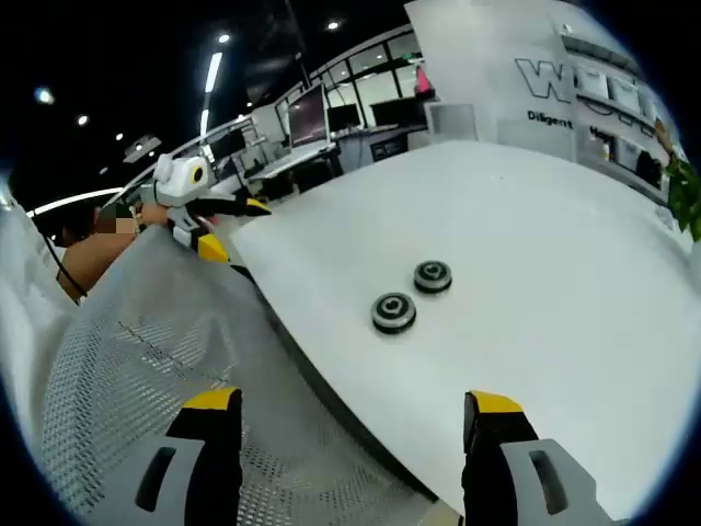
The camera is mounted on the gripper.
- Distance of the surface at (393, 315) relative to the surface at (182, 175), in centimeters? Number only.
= 31.8
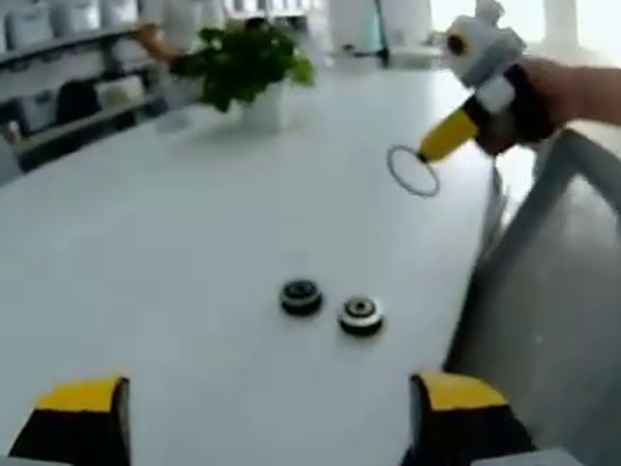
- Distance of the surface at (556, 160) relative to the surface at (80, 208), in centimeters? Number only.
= 77.7
